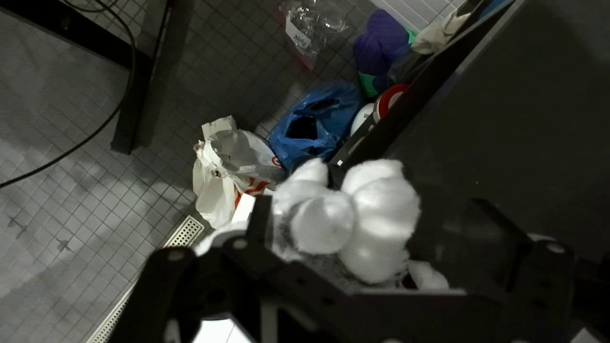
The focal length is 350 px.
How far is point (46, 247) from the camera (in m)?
1.229
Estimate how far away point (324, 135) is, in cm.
104.3
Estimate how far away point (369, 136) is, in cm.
59.5
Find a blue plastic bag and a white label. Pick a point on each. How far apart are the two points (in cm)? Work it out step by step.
Blue plastic bag: pixel (310, 131), depth ≈ 106.2 cm
White label: pixel (297, 36), depth ≈ 112.1 cm
Offset in the image plane ≈ 31.5 cm
Depth offset = 112.1 - 106.2 = 5.9 cm
Straight-line distance = √(offset in the image plane² + depth offset²) = √(31.5² + 5.9²) = 32.0 cm
